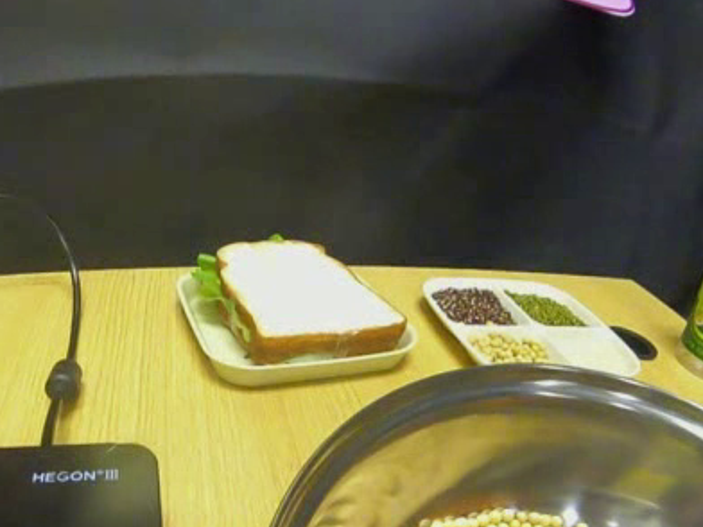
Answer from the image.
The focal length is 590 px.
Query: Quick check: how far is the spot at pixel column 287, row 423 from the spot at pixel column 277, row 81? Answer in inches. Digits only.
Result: 15.7
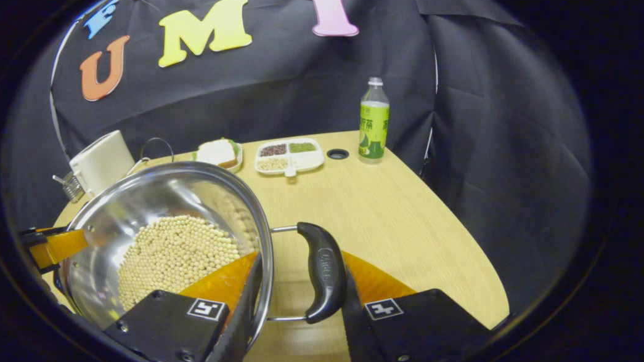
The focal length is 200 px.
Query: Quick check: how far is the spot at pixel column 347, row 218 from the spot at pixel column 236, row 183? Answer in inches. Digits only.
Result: 7.6
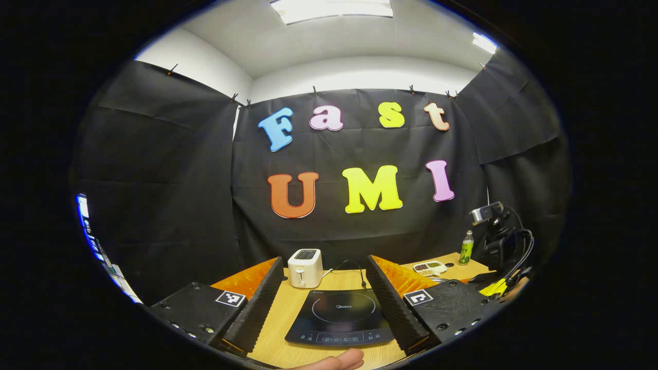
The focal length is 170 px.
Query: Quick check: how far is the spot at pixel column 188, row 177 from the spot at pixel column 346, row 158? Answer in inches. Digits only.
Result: 37.7
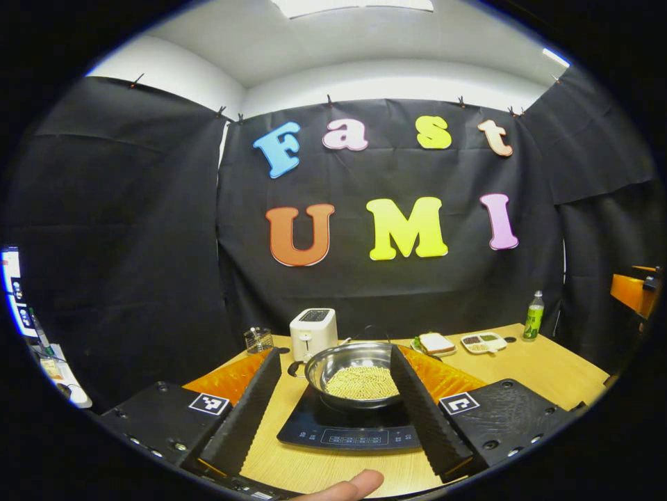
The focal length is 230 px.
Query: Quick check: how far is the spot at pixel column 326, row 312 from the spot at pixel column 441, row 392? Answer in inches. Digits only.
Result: 27.0
